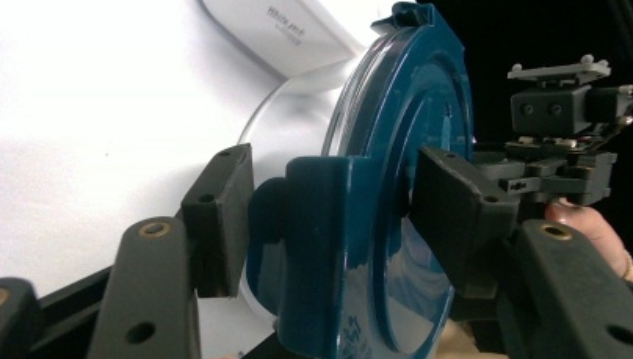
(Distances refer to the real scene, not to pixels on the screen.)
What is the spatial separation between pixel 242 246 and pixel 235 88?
138 mm

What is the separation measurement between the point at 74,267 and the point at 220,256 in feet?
0.241

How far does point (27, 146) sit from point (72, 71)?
3.8 cm

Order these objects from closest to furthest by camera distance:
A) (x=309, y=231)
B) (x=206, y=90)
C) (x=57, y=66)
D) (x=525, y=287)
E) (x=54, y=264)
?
(x=525, y=287) < (x=309, y=231) < (x=54, y=264) < (x=57, y=66) < (x=206, y=90)

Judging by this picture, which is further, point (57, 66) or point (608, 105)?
point (608, 105)

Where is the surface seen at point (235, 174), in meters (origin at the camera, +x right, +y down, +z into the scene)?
(-0.021, -0.001, 0.090)

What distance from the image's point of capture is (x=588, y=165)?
19.3 centimetres

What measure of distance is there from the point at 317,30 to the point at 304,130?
6.7cm

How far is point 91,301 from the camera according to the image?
0.066 m

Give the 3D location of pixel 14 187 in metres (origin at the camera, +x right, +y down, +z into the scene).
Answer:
(-0.099, 0.003, 0.109)

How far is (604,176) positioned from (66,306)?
10.47 inches

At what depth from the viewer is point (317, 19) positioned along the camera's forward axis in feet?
0.637

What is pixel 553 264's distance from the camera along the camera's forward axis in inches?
2.39

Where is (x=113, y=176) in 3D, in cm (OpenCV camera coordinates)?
(-8.1, -0.1, 13.4)

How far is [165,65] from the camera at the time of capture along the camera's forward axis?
0.170 metres

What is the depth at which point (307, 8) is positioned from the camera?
0.619ft

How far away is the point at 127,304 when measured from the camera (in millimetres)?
53

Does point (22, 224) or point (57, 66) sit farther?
point (57, 66)

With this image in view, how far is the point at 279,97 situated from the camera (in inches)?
9.09

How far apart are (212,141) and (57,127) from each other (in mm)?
68

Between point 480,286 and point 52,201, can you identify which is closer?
point 480,286

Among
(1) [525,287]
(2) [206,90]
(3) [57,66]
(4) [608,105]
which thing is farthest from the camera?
(4) [608,105]

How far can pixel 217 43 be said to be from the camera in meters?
0.204
